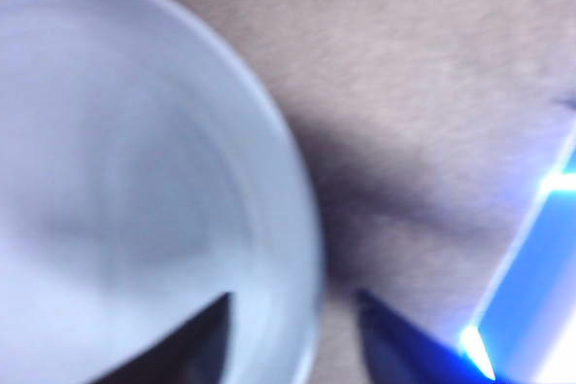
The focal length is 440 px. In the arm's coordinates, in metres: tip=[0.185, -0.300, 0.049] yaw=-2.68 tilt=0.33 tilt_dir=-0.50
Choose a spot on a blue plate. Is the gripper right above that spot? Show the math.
Blue plate: at (104, 176)
Where the gripper would land: (318, 287)
Error right in the picture: about -0.079 m
Error up in the picture: about 0.041 m
Picture right, in the arm's axes = (cos(yaw), sin(yaw)) = (cos(-2.68), sin(-2.68)) = (-0.895, -0.445)
Picture up, in the arm's axes = (-sin(yaw), cos(yaw)) = (0.445, -0.895)
Move = error right * picture right + error up * picture up = -0.079 * (-0.895, -0.445) + 0.041 * (0.445, -0.895) = (0.089, -0.002) m
Target = tip + move = (0.185, -0.300) + (0.089, -0.002) = (0.274, -0.302) m
Length of the move = sqrt(0.089^2 + (-0.002)^2) = 0.089 m
Lined up (within 0.02 m)? 0.089 >= 0.02, so no
